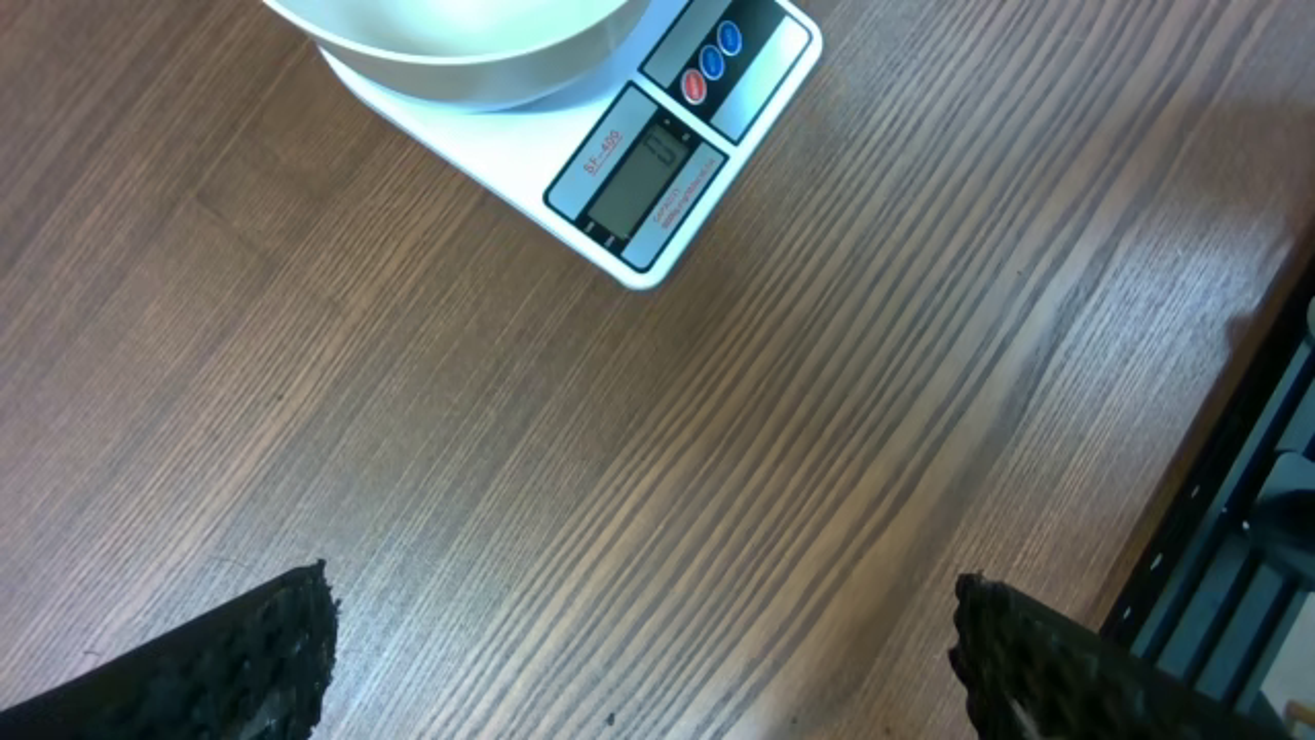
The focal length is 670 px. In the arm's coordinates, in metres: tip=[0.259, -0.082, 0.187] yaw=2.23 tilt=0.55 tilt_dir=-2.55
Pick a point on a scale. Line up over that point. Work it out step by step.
Scale: at (613, 161)
Going straight down, the gripper lands at: (637, 490)
Offset right in the picture ≈ -0.013 m
Offset up in the picture ≈ 0.142 m
Picture right, in the arm's axes = (cos(yaw), sin(yaw)) = (cos(2.23), sin(2.23)) = (-0.612, 0.790)
Picture up, in the arm's axes = (-sin(yaw), cos(yaw)) = (-0.790, -0.612)
Move = offset right · picture right + offset up · picture up = -0.013 · (-0.612, 0.790) + 0.142 · (-0.790, -0.612) = (-0.104, -0.097) m
Goal = tip + move = (0.259, -0.082) + (-0.104, -0.097) = (0.155, -0.179) m
Length of the move = √((-0.104)² + (-0.097)²) = 0.142 m
Lined up before the move (within 0.02 m)? 0.142 ≥ 0.02, so no
